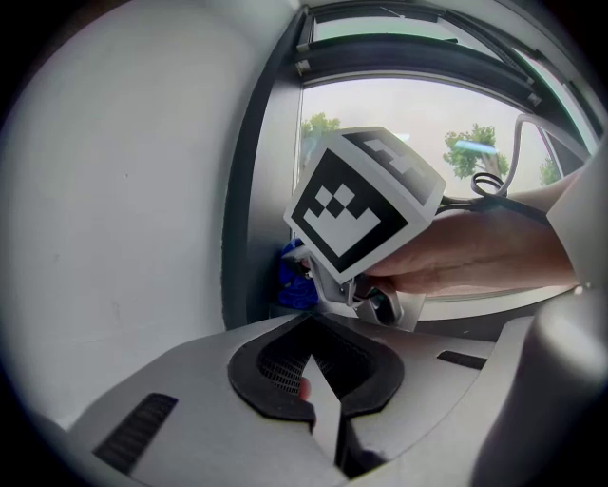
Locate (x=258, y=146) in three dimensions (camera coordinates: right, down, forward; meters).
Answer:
(-0.070, -0.129, 0.168)

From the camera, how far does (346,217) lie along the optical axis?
0.291ft

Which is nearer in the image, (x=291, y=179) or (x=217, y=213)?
(x=217, y=213)

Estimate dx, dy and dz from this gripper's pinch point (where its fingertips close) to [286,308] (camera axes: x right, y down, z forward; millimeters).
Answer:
(-42, 44, 84)

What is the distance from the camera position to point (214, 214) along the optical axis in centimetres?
16.1

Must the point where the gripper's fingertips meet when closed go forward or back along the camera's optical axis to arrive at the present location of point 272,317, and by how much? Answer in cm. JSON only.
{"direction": "forward", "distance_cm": 8.7}

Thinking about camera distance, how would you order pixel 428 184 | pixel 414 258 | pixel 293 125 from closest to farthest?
pixel 428 184
pixel 414 258
pixel 293 125

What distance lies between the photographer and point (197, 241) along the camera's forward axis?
14.0cm

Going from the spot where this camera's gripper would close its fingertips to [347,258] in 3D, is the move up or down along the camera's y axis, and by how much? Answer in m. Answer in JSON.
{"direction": "up", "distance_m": 0.041}

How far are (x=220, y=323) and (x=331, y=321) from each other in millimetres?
175

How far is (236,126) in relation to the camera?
17.5cm

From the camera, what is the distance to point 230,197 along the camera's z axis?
0.571ft

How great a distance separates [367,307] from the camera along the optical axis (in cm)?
13.2

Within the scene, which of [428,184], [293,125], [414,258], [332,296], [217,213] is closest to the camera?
[428,184]

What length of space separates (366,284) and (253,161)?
0.642 ft

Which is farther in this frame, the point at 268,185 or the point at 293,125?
the point at 293,125

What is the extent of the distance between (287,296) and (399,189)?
19.1cm

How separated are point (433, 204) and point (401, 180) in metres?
0.03

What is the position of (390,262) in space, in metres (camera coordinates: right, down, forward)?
(0.064, 0.017, 0.105)

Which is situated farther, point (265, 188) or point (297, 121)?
point (297, 121)

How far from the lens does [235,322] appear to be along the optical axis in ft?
0.53

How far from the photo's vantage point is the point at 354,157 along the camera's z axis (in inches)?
2.82

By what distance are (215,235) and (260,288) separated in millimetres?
93

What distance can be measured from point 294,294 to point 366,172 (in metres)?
0.18

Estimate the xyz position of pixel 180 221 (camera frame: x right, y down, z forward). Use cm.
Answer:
(-13.8, -2.1, 12.0)

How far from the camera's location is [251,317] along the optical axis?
162 mm

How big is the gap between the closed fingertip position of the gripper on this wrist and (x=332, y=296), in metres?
0.02
